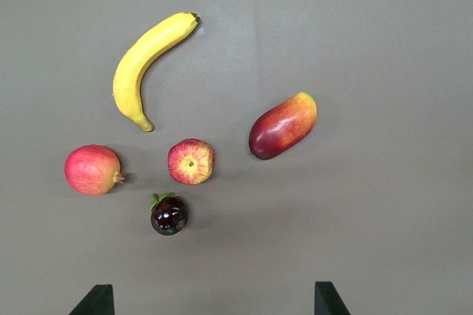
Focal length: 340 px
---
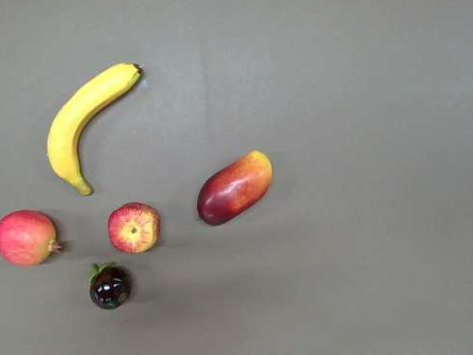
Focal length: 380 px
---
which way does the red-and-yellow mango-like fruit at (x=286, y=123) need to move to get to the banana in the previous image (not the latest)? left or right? left
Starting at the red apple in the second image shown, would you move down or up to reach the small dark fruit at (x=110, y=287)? down
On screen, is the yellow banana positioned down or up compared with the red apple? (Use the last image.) up
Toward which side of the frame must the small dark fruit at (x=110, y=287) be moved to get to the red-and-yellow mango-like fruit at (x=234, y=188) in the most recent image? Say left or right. right
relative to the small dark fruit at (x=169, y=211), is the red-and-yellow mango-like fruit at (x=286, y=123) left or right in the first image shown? right
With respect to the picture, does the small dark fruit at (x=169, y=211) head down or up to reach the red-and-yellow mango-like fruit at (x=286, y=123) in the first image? up
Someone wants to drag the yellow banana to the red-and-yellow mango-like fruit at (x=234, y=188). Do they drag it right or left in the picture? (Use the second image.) right
